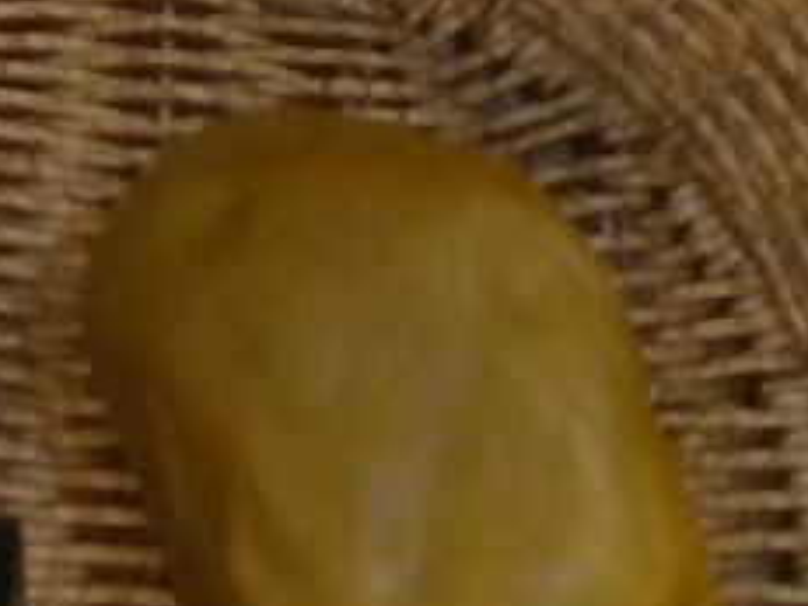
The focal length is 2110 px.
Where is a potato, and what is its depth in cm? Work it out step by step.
Position in the image: (407, 474)
Opposite edges: (171, 572), (650, 385)
Apparent size = sqrt((650 - 171)^2 + (572 - 385)^2) = 514 px
Physical size: about 5.8 cm
Depth = focal length * physical size / apparent size = 2110 * 5.8 / 514 = 23.8 cm
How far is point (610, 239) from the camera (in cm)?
29.3
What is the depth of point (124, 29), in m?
0.303
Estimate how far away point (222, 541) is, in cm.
23.6
